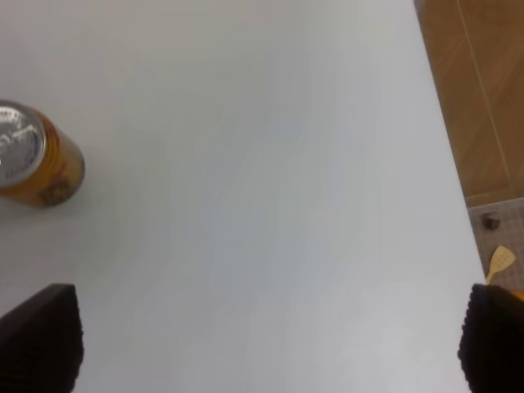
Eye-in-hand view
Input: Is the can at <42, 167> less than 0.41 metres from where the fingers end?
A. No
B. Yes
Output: B.
